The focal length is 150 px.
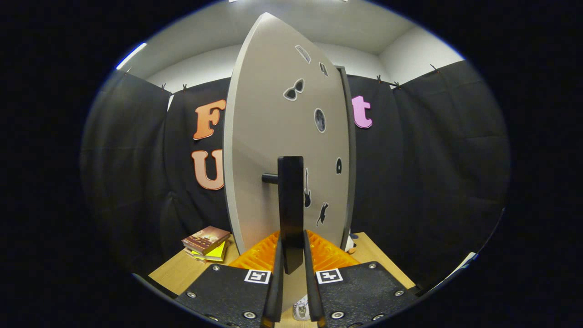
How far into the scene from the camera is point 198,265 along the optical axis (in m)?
0.45

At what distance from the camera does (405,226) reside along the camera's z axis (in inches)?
32.35

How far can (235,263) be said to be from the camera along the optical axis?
79 mm

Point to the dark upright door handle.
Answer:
(290,205)

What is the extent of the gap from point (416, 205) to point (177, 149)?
70.51 inches

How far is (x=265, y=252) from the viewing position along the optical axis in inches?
4.01

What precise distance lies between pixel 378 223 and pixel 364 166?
19.78 inches

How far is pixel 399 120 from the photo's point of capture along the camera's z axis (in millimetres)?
848

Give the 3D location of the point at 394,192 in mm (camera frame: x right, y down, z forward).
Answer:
(707, 180, 885)

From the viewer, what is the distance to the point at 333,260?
0.281 feet

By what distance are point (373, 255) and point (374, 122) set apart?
0.95m

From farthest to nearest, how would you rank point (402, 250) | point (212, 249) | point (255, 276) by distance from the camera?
1. point (402, 250)
2. point (212, 249)
3. point (255, 276)

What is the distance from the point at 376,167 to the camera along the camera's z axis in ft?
2.95

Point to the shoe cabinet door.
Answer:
[268,136]

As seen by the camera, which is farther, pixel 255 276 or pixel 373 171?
pixel 373 171

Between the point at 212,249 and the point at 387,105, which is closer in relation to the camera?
the point at 212,249

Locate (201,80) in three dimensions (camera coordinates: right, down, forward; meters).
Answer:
(-0.850, -0.930, 0.904)

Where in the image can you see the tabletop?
[177, 271]

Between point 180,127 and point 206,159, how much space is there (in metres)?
0.40

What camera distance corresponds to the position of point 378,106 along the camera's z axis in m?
0.87
